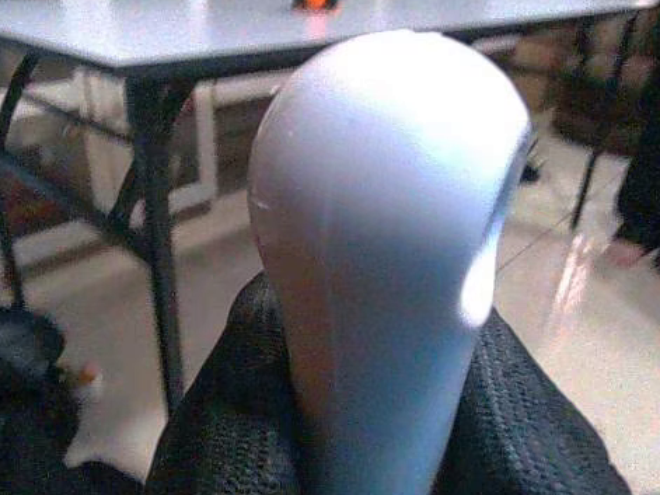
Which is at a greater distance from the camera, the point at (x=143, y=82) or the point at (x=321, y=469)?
Checking the point at (x=143, y=82) against the point at (x=321, y=469), the farther from the camera turns out to be the point at (x=143, y=82).

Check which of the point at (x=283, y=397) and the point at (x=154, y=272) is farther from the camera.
Between the point at (x=283, y=397) and the point at (x=154, y=272), the greater distance from the camera belongs to the point at (x=154, y=272).

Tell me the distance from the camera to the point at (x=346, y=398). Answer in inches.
The point at (x=346, y=398) has a depth from the camera of 2.3 inches.

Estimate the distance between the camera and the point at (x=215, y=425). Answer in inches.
The point at (x=215, y=425) is at a depth of 2.4 inches.

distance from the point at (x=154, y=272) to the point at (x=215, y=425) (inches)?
In the real scene, the point at (x=154, y=272) and the point at (x=215, y=425) are separated by 23.9 inches, point to point.

